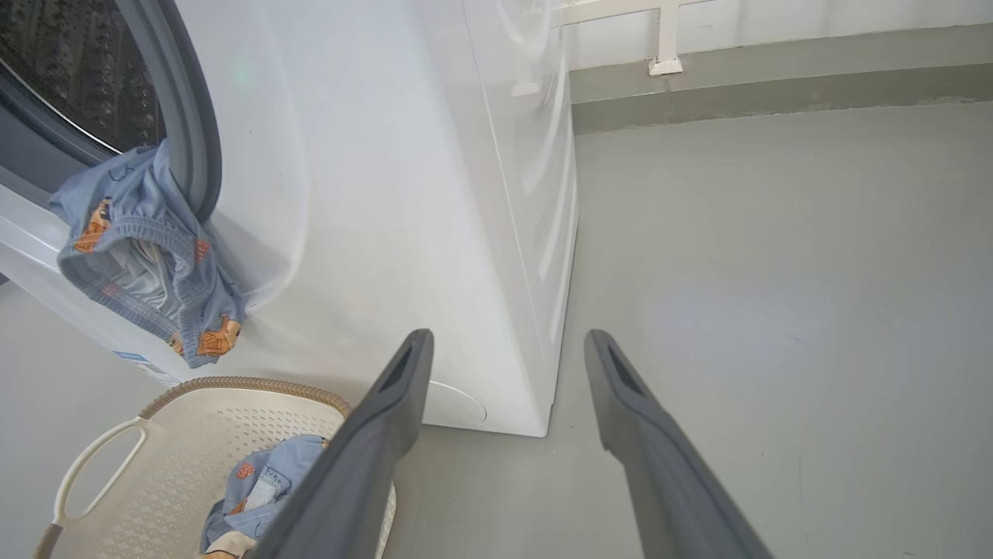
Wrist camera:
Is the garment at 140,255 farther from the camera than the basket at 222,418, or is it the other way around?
the basket

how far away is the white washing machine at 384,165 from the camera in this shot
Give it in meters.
0.186 m

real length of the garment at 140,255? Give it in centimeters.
16.6 cm

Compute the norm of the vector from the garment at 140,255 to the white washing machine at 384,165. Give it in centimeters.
23.8 cm

